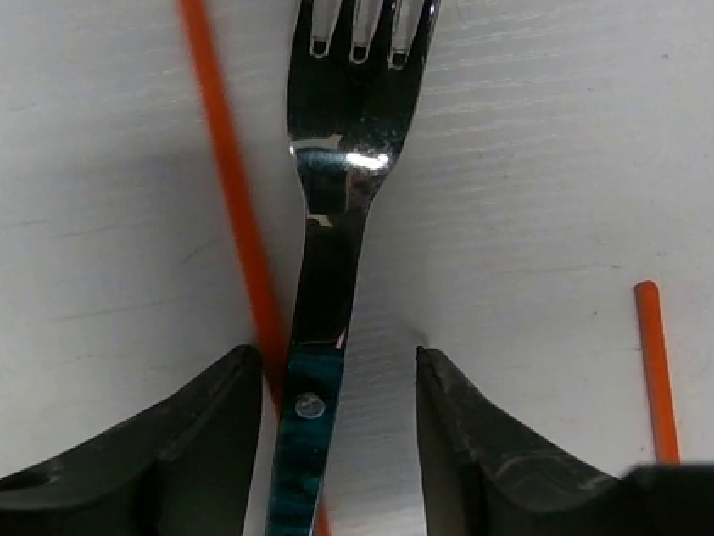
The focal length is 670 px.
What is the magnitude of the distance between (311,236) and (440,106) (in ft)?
0.111

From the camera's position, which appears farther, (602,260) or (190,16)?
(602,260)

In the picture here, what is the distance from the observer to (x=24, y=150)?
0.121 meters

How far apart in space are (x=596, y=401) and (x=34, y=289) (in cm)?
13.1

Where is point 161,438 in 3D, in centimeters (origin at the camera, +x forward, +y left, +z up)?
(9.0, 2.7, -2.3)

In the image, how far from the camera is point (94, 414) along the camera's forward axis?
153 mm

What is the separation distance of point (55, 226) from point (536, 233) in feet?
0.316

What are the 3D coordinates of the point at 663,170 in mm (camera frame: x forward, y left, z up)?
(133, -62, 20)

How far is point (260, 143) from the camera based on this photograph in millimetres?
124

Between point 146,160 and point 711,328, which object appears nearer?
point 146,160

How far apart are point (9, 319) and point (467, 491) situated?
0.108 m

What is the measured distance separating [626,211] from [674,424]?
6.5 centimetres

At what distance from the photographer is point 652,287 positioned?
0.480 ft

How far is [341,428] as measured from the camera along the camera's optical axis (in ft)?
0.528

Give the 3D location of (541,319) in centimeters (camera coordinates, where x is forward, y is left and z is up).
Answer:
(14.9, -4.2, -1.2)

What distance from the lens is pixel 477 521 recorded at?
0.068 m

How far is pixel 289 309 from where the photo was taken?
5.62 inches

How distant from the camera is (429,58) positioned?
0.119 metres

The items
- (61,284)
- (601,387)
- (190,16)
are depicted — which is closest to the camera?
(190,16)

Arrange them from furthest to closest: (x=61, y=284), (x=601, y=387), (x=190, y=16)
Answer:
(x=601, y=387)
(x=61, y=284)
(x=190, y=16)

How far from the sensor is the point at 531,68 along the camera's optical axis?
121mm

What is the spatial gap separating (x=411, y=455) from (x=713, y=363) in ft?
0.253

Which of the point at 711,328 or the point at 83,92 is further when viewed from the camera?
the point at 711,328
